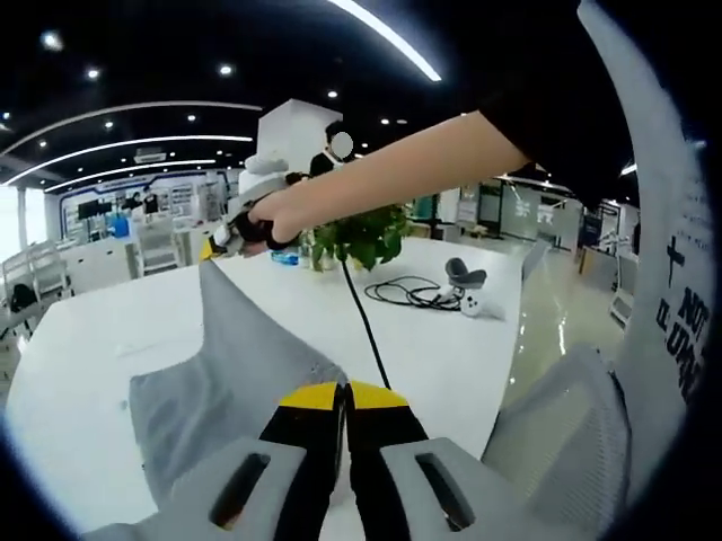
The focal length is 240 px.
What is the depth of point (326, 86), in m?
2.774
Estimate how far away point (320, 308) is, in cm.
61.6
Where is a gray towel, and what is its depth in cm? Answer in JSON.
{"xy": [194, 406], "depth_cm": 25.9}
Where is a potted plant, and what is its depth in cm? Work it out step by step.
Pixel: (367, 237)
Edges: (311, 256), (409, 229)
Size in the image = sqrt((409 - 311)^2 + (256 - 229)^2) = 102 px
Actual size: about 33.9 cm
Depth = focal length * actual size / size in the image = 240 * 33.9 / 102 = 79.8 cm
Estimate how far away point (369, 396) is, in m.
0.092
